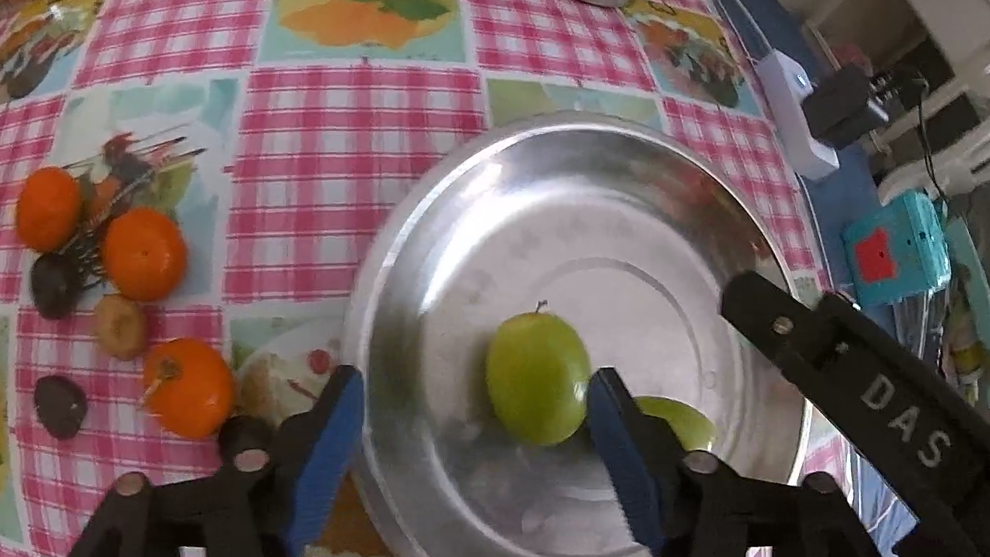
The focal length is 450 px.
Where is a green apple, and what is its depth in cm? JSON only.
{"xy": [537, 372], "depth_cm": 15.2}
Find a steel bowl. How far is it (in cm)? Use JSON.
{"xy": [593, 215], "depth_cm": 21.3}
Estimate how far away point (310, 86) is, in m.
0.201
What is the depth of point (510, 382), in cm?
15.6
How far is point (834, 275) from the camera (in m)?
0.261
